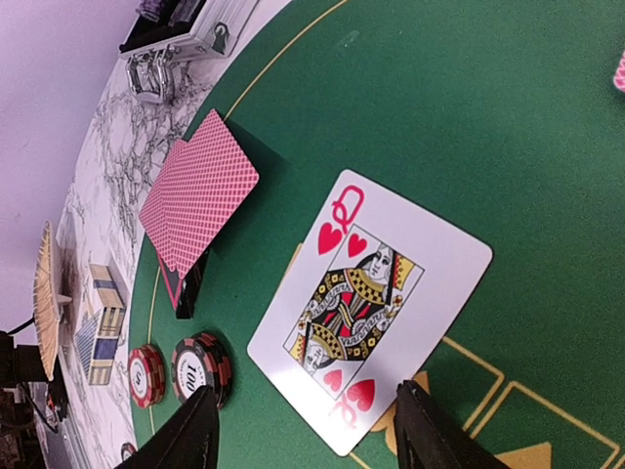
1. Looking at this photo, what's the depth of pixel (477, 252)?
9.0 centimetres
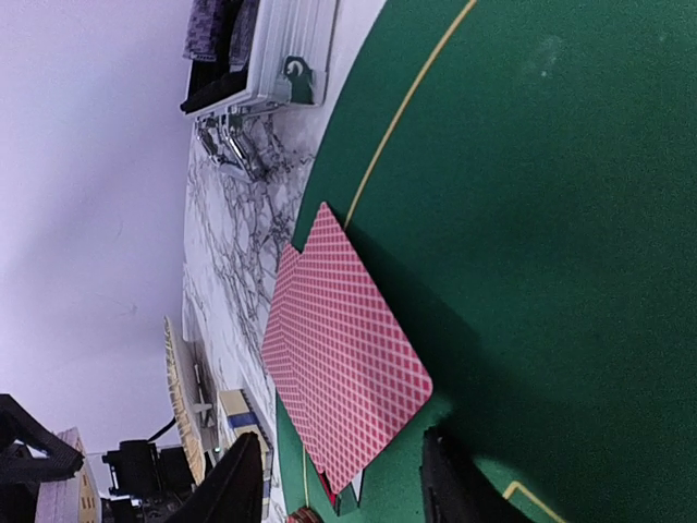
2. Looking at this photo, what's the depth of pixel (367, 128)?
11.8 centimetres
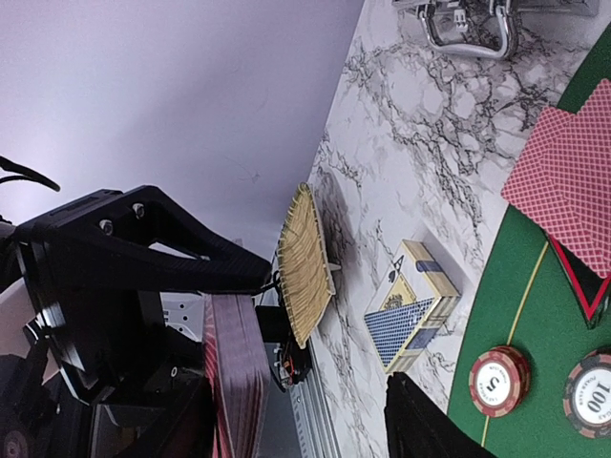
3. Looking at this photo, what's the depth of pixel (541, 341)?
13.5 centimetres
